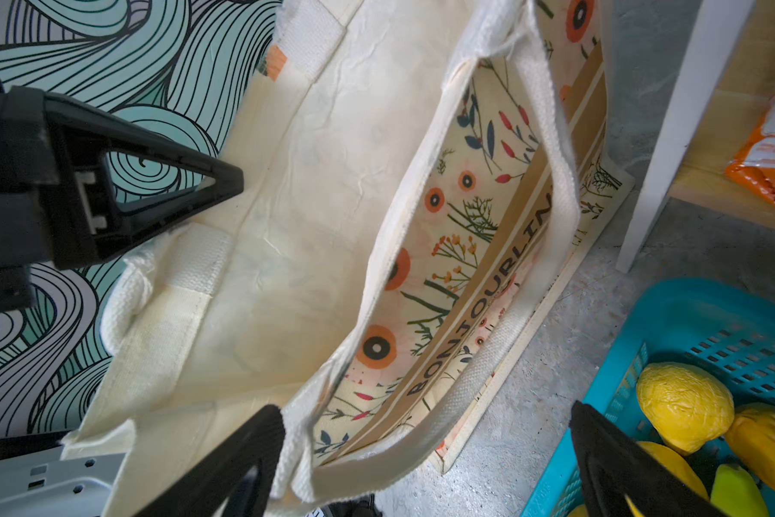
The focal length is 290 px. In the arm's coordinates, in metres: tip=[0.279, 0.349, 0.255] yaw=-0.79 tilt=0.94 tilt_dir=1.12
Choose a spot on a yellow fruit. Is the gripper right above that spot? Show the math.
Yellow fruit: at (686, 403)
Going straight down, the gripper lands at: (521, 395)
Offset right in the picture ≈ 0.122 m
Offset up in the picture ≈ -0.004 m
Picture right, in the arm's axes = (cos(yaw), sin(yaw)) = (cos(-0.79), sin(-0.79)) = (0.704, -0.710)
Picture up, in the arm's axes = (-sin(yaw), cos(yaw)) = (0.710, 0.704)
Move = offset right × picture right + offset up × picture up = 0.122 × (0.704, -0.710) + (-0.004) × (0.710, 0.704) = (0.083, -0.089) m
Goal = tip + move = (0.279, 0.349) + (0.083, -0.089) = (0.362, 0.260) m
Length of the move = √(0.083² + (-0.089)²) = 0.122 m
Lined up (within 0.02 m)? 0.122 ≥ 0.02, so no
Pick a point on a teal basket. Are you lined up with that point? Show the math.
Teal basket: at (754, 341)
Going straight down, the gripper lands at: (521, 395)
Offset right in the picture ≈ 0.158 m
Offset up in the picture ≈ 0.030 m
Picture right, in the arm's axes = (cos(yaw), sin(yaw)) = (cos(-0.79), sin(-0.79)) = (0.704, -0.710)
Picture up, in the arm's axes = (-sin(yaw), cos(yaw)) = (0.710, 0.704)
Move = offset right × picture right + offset up × picture up = 0.158 × (0.704, -0.710) + 0.030 × (0.710, 0.704) = (0.133, -0.091) m
Goal = tip + move = (0.279, 0.349) + (0.133, -0.091) = (0.412, 0.258) m
Length of the move = √(0.133² + (-0.091)²) = 0.161 m
Lined up (within 0.02 m)? 0.161 ≥ 0.02, so no
